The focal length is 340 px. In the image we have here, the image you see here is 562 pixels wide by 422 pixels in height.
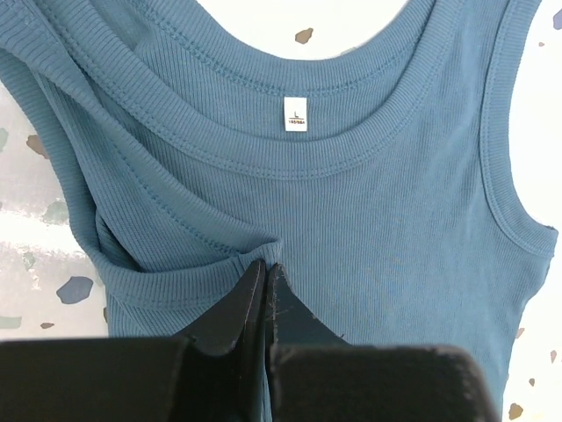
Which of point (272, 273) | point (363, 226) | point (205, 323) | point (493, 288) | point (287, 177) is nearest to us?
point (205, 323)

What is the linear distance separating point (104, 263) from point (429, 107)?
186 mm

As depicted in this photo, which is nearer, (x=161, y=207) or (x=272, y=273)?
(x=272, y=273)

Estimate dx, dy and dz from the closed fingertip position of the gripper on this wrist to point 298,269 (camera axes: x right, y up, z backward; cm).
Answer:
(1.5, -0.6, -4.2)

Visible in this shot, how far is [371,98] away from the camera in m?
0.182

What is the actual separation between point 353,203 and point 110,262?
0.125 metres

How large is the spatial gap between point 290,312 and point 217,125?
97mm

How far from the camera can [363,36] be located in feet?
0.569

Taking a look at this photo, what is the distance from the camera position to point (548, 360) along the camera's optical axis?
283 mm

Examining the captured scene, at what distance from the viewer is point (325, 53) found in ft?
0.555

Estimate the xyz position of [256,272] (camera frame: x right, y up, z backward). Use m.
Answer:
(-0.011, -0.022, -0.127)

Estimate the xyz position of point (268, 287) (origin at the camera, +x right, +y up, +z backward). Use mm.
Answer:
(-6, -24, -114)

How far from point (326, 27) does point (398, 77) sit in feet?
0.159

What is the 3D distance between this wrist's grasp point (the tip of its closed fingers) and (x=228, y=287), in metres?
0.028

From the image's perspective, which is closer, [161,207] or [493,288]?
[161,207]

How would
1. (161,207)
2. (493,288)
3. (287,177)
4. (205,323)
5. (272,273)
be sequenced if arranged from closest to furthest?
1. (205,323)
2. (272,273)
3. (161,207)
4. (287,177)
5. (493,288)

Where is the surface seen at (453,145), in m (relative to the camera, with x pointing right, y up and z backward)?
(0.101, 0.041, -0.205)

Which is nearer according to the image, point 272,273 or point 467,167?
point 272,273

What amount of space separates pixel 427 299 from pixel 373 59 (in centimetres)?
15.3

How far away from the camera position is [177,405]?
0.034 m

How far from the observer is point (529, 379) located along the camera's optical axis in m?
0.281

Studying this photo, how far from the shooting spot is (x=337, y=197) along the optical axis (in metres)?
0.188

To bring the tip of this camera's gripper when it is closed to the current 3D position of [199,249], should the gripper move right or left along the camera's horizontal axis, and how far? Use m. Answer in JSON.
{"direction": "left", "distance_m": 0.033}

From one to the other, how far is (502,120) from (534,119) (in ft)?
0.092

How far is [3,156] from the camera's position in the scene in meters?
0.137

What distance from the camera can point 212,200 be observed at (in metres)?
0.164

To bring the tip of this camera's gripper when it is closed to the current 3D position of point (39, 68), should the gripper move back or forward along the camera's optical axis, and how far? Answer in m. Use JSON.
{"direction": "back", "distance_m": 0.030}
